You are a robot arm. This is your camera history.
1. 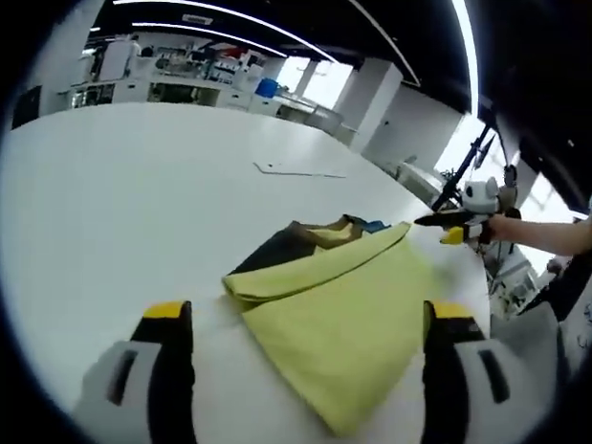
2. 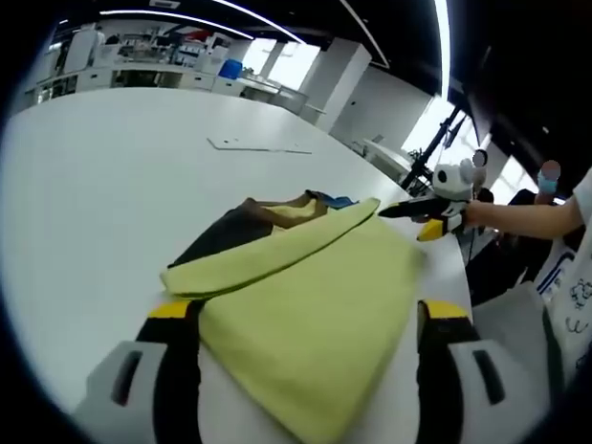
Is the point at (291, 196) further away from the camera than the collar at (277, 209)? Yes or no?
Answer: yes
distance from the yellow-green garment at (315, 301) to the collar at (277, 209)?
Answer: 12.3 centimeters
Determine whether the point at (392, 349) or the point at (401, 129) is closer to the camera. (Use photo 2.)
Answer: the point at (392, 349)
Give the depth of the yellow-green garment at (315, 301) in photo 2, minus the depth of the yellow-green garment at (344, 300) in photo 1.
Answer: -3.1 centimeters
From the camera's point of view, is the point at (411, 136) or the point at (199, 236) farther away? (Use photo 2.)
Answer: the point at (411, 136)
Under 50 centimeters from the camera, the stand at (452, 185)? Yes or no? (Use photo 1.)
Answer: no
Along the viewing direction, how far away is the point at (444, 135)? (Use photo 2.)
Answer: 78.4 centimeters
